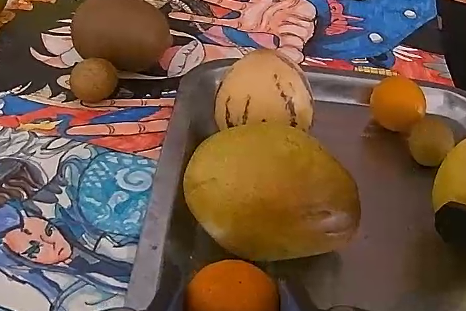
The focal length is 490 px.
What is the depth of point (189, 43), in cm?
34.9
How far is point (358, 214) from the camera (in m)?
0.188
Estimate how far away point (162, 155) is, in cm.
22.7
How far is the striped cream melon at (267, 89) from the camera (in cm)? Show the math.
Real size ≈ 4.6 cm
Opposite edges: (218, 89), (311, 90)
Size in pixels = √((311 − 218)² + (90 − 89)²) = 93 px
Depth = focal length × real size / size in pixels = 490 × 4.6 / 93 = 24.2 cm
